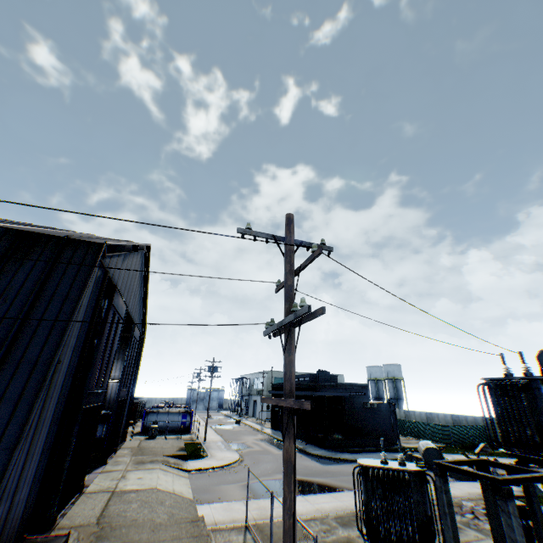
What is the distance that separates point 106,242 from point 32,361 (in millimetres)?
5207

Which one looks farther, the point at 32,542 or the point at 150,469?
the point at 150,469

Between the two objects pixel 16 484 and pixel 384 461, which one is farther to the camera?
pixel 384 461

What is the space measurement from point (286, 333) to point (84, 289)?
8802mm

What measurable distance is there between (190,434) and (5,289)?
3609 cm

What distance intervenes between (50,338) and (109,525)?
28.7ft

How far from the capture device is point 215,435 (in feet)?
124

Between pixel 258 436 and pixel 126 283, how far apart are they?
105 feet

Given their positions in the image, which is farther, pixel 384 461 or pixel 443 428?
pixel 443 428

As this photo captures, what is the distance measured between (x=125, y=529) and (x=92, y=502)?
4.00 metres

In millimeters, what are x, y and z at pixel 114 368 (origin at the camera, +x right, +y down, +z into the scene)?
(-17369, 10779, 30125)

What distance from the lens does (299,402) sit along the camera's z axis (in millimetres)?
4043

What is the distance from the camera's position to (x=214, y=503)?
15.2 meters

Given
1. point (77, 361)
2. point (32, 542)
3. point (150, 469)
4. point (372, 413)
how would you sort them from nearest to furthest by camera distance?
point (32, 542), point (77, 361), point (150, 469), point (372, 413)

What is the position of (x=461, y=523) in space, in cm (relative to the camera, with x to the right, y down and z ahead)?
(957, 1270, 1370)

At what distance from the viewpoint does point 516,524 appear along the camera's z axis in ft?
24.7

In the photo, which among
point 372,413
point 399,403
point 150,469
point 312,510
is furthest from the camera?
point 399,403

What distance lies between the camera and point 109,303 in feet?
48.2

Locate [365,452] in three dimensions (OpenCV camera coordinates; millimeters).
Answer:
(10214, 19734, 29578)

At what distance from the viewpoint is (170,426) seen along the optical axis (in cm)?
3953

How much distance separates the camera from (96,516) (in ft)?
39.9

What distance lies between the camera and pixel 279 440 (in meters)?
36.4

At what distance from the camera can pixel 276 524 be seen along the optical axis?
1298 centimetres
